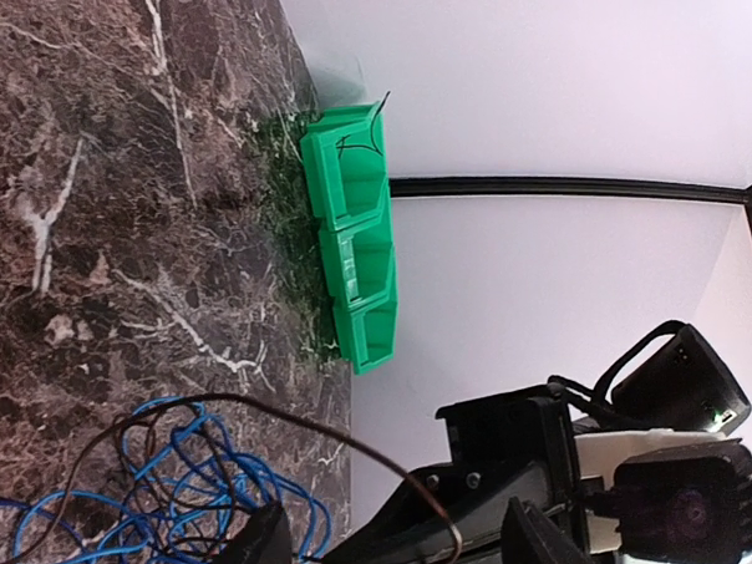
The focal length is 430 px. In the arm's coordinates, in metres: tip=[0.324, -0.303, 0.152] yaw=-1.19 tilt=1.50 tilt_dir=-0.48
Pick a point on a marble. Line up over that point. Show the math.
Marble: pixel (140, 262)
Going straight down, the gripper lands at: (398, 527)
Gap right in the image ≈ 0.062 m (measured in the arm's xy plane; from this camera angle, the point appears left of the landing spot)
Gap up in the image ≈ 0.102 m
Image right, in the arm's axes = (cos(yaw), sin(yaw)) = (cos(-1.19), sin(-1.19)) = (0.372, -0.928)
Image up, in the arm's axes = (-sin(yaw), cos(yaw)) = (0.928, 0.372)
Move = gap right × image right + gap up × image up = 0.062 × (0.372, -0.928) + 0.102 × (0.928, 0.372) = (0.118, -0.020) m
New position = tip + move = (0.324, -0.303) + (0.118, -0.020) = (0.442, -0.323) m
Length of the move = √(0.118² + (-0.020)²) = 0.120 m
Already lined up (within 0.02 m)? 0.120 ≥ 0.02, so no
